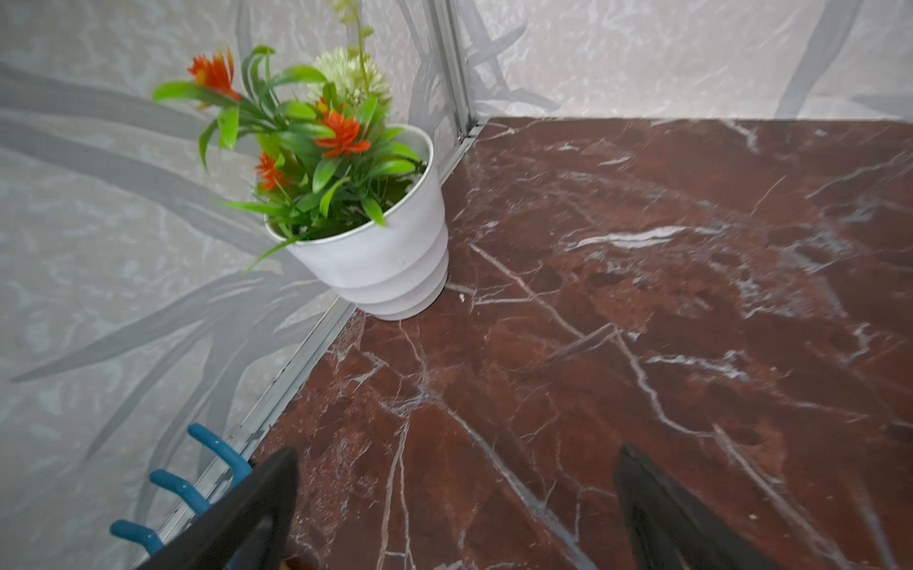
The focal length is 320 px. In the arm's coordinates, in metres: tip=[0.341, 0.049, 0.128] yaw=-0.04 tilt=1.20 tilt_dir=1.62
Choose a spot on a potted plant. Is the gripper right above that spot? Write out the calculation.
Potted plant: at (363, 238)
Spot straight below the gripper: (500, 523)
Offset right in the image ≈ -0.059 m
Offset up in the image ≈ 0.122 m
Image right, in the arm's axes = (cos(yaw), sin(yaw)) = (cos(-0.04), sin(-0.04)) = (0.999, -0.040)
Image up, in the arm's axes = (-sin(yaw), cos(yaw)) = (0.040, 0.999)
Move = offset right × image right + offset up × image up = -0.059 × (0.999, -0.040) + 0.122 × (0.040, 0.999) = (-0.054, 0.124) m
New position = tip + move = (0.341, 0.049) + (-0.054, 0.124) = (0.287, 0.173) m
Length of the move = √((-0.054)² + 0.124²) = 0.135 m
Lined up (within 0.02 m)? 0.135 ≥ 0.02, so no
